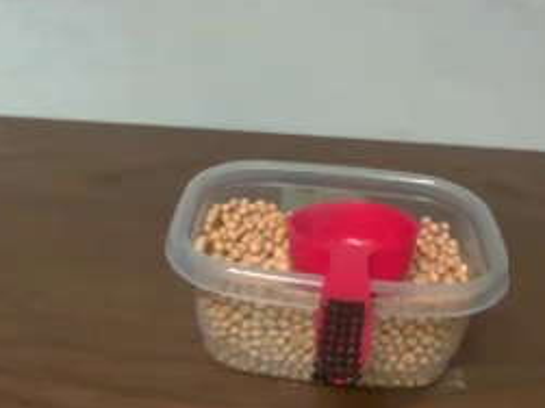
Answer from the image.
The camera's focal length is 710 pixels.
closest to lens, the spot at (530, 33) or the spot at (70, 263): spot at (70, 263)
more distant of the spot at (5, 96) / the spot at (131, 389): spot at (5, 96)
shallower of the spot at (46, 244) and the spot at (461, 202): spot at (461, 202)
the spot at (415, 359) distance to camera (meters): 0.325
distance from the spot at (70, 263) to the spot at (5, 96) (meters): 0.248
Distance (the spot at (461, 202), the spot at (530, 33)) (meters): 0.262
